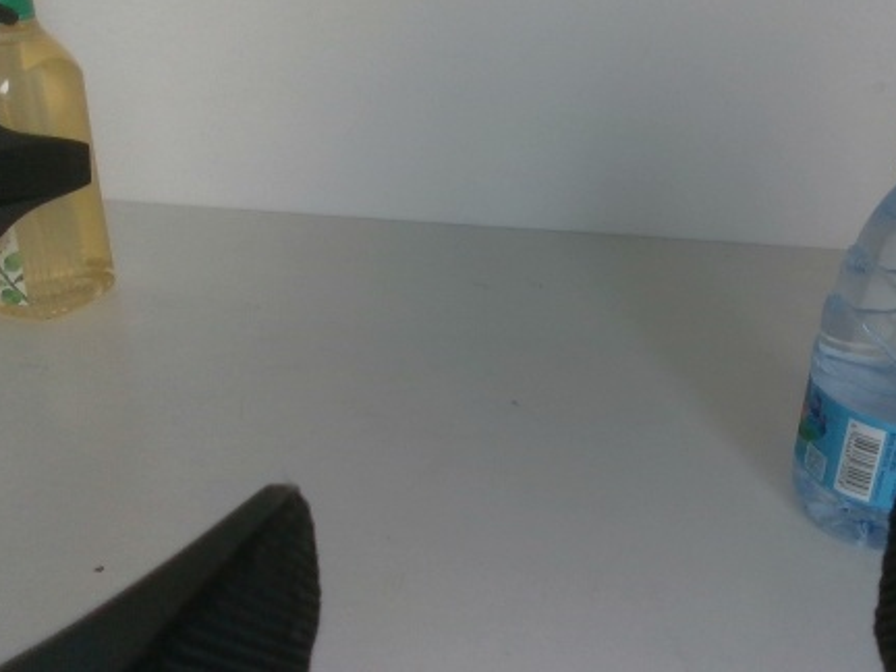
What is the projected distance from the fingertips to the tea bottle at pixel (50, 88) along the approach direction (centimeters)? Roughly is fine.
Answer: Approx. 36 cm
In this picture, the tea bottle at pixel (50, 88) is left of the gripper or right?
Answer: Left
